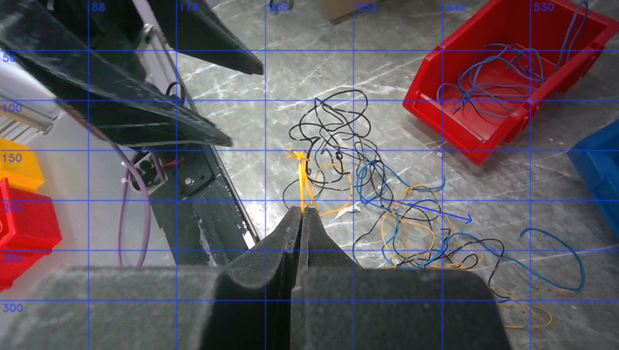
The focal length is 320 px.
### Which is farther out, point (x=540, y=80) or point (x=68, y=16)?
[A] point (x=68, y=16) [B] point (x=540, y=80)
[B] point (x=540, y=80)

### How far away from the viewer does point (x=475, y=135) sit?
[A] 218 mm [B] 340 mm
[B] 340 mm

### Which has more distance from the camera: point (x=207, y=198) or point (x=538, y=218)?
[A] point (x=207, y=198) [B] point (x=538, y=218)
[A] point (x=207, y=198)

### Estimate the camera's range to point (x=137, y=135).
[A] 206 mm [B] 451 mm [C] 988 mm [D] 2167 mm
[A] 206 mm

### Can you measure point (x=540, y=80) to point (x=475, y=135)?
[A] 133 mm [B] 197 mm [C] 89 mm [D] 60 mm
[A] 133 mm

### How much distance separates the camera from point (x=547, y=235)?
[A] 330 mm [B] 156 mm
[A] 330 mm

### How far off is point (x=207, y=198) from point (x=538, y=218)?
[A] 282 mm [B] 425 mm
[B] 425 mm

